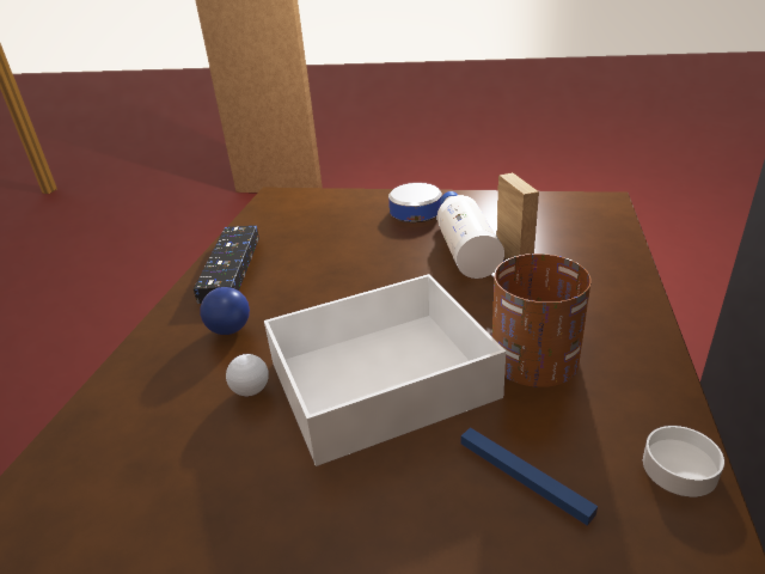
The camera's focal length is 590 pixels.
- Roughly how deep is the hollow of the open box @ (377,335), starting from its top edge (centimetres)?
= 6
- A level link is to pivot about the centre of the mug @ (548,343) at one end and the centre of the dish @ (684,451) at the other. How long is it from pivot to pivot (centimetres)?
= 18
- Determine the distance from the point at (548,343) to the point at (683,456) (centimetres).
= 15
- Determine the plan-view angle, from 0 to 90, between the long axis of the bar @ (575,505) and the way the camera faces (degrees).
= 42
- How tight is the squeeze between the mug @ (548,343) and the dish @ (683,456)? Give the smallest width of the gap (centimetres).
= 10
